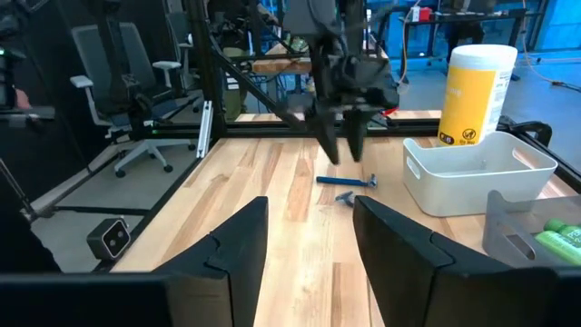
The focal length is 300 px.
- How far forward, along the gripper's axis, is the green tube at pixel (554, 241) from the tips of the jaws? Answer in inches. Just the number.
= 8.5
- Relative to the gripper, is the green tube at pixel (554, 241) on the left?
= No
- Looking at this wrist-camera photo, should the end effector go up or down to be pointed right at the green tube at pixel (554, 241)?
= down
